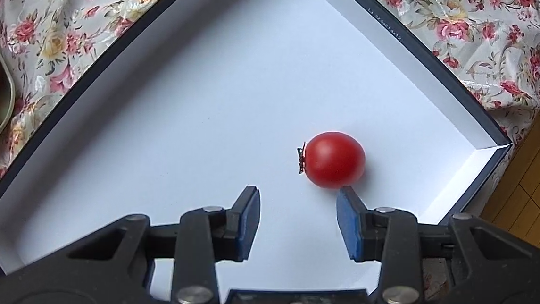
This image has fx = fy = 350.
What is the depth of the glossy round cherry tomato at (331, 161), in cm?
19.9
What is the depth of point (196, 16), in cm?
23.3
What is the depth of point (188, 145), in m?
0.22
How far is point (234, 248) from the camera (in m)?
0.09
